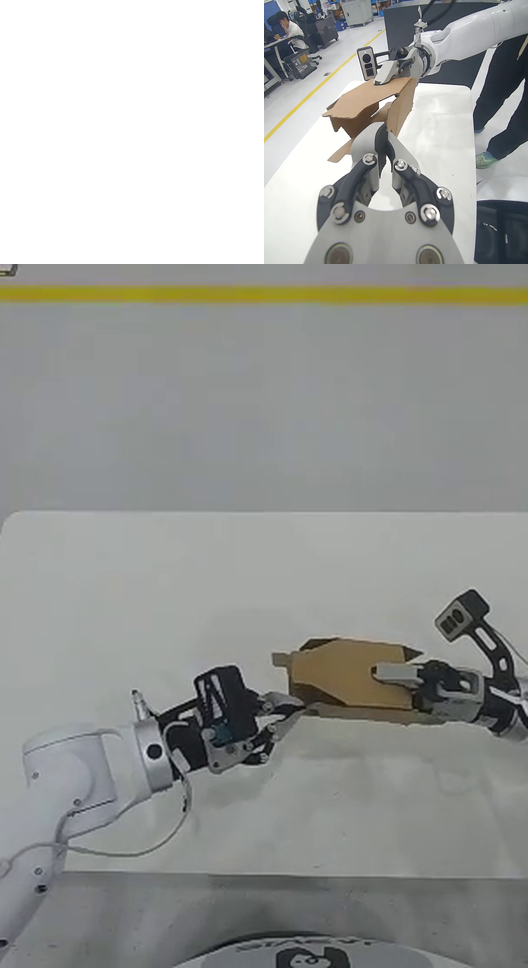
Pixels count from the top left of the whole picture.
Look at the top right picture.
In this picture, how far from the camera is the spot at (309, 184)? approx. 0.328 m
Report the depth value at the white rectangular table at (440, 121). approx. 0.422 m
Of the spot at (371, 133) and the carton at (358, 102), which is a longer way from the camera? the carton at (358, 102)
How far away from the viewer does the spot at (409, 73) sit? approx. 0.216 m
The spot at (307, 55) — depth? approx. 2.319 m
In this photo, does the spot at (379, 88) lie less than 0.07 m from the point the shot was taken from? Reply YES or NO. NO
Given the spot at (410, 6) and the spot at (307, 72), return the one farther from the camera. the spot at (307, 72)
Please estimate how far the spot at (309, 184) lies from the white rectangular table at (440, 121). approx. 0.468 m
